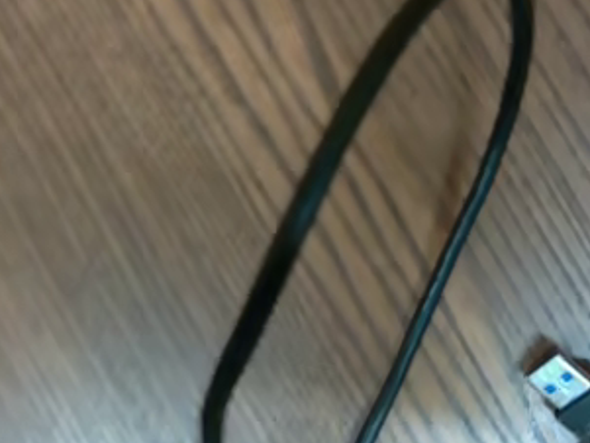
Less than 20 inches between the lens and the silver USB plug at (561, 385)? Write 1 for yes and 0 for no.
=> 1
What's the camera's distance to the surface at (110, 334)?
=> 7.7 inches or so.
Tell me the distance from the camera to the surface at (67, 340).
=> The surface at (67, 340) sits about 7.8 inches away.
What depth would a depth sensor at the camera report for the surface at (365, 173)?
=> 7.2 inches.
